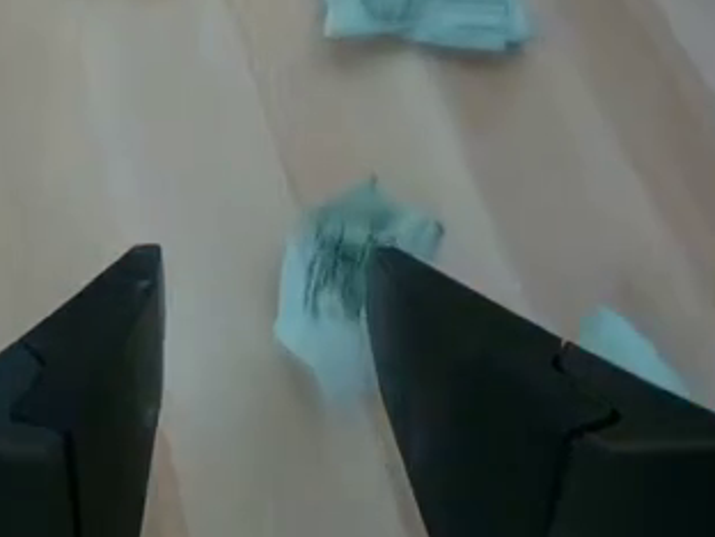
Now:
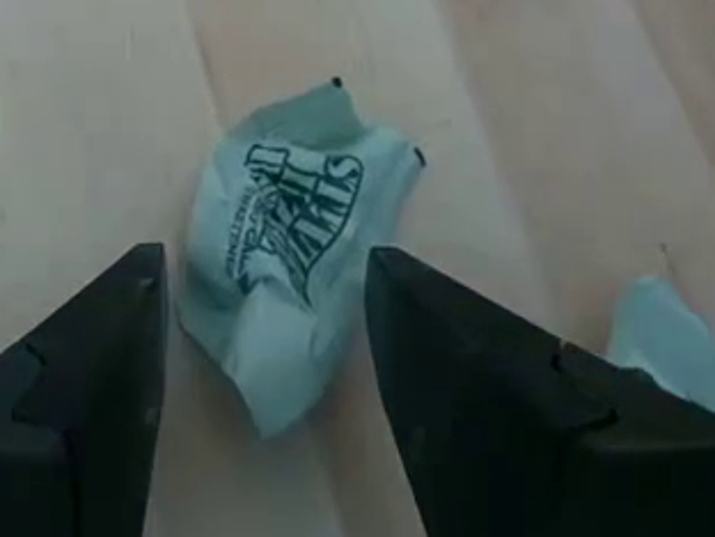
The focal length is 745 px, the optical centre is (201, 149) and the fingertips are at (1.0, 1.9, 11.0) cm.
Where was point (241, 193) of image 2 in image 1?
[310, 260]
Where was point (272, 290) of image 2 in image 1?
[334, 326]
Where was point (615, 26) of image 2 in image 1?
[587, 124]
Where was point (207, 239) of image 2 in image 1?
[290, 297]
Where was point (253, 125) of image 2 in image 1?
[320, 210]
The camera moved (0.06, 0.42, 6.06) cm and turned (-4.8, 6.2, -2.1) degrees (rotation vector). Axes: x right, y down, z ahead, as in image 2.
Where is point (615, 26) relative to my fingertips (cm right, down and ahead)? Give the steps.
In image 1: (587, 124)
Lens distortion: small
With the camera's turn undone = (587, 124) rotated by (4.8, -6.2, 2.1) degrees = (493, 76)
Shift in x = 493 - 615 = -122 px
Pixels from centre = 493 - 201 = 292 px
Depth = (focal length * move right - pixels from centre * move ahead) / shift = (745 * 0.06 - 292 * 6.06) / (-122) = (44.7 - 1769.52) / (-122) = -1724.82 / (-122) = 14.1 cm
Right of the camera = (x - centre x) * depth / focal length = (615 - 201) * 14.1 / 745 = 7.8 cm
Down from the camera = (y - centre y) * depth / focal length = (26 - 149) * 14.1 / 745 = -2.3 cm
Offset = (right, down, depth) - fingertips = (7.8, -2.3, 14.1) - (1.0, 1.9, 11.0) = (6.8, -4.2, 3.1) cm
Is that point where the fingertips would close? no
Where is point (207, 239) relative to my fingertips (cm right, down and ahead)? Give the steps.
In image 1: (290, 297)
Lens distortion: small
With the camera's turn undone = (290, 297) rotated by (4.8, -6.2, 2.1) degrees = (204, 234)
Shift in y = 234 - 239 = -5 px, too small to triangulate
Depth ≈ 10.5 cm
Right of the camera = (x - centre x) * depth / focal length = (207 - 201) * 10.5 / 745 = 0.1 cm
Down from the camera = (y - centre y) * depth / focal length = (239 - 149) * 10.5 / 745 = 1.3 cm
Offset = (right, down, depth) - fingertips = (0.1, 1.3, 10.5) - (1.0, 1.9, 11.0) = (-0.9, -0.6, -0.5) cm
Is that point where the fingertips would close? yes
